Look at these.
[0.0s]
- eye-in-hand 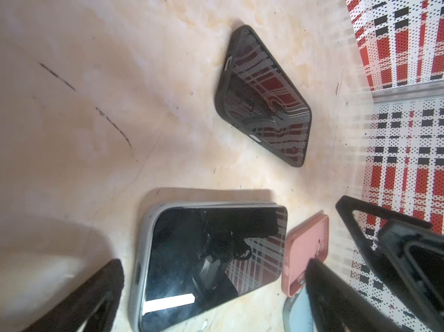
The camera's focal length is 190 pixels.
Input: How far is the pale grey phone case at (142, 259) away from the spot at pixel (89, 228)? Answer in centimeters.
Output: approx 3.2 centimeters
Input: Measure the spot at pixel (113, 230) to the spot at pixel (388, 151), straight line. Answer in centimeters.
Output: roughly 80.1 centimeters
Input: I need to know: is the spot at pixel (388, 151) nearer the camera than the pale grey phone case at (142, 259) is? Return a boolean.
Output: false
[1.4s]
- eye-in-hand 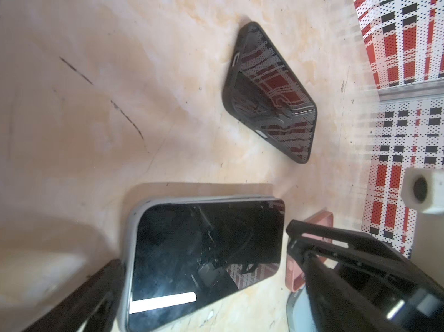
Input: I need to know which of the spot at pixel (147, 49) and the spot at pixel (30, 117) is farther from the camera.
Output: The spot at pixel (147, 49), I'd say.
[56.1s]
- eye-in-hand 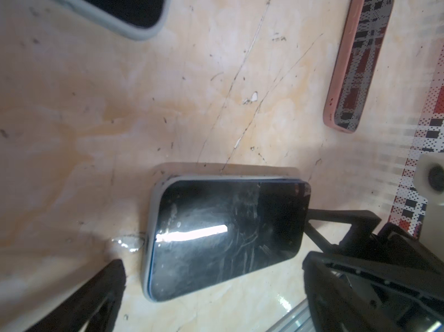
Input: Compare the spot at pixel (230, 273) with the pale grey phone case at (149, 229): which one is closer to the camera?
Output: I'd say the pale grey phone case at (149, 229).
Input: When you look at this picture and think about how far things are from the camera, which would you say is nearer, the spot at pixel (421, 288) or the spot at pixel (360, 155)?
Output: That's the spot at pixel (421, 288).
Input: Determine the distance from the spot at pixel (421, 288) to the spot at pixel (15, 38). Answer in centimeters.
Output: 23.0 centimeters or so.
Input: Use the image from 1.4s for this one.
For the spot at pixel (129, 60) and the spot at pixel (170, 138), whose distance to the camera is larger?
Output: Farther: the spot at pixel (170, 138)
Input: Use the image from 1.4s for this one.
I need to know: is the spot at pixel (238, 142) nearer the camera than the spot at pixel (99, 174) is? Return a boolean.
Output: false
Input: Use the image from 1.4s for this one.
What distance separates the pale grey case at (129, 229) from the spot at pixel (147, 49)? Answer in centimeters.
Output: It comes to 9.4 centimeters.
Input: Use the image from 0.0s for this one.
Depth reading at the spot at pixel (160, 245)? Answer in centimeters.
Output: It's about 10.6 centimeters away.
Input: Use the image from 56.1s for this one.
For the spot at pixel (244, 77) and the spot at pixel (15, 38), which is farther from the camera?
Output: That's the spot at pixel (244, 77).
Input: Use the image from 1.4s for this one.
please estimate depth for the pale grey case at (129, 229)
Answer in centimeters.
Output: Roughly 10.1 centimeters.
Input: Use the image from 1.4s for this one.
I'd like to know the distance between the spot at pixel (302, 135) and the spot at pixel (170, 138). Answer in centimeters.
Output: roughly 16.5 centimeters
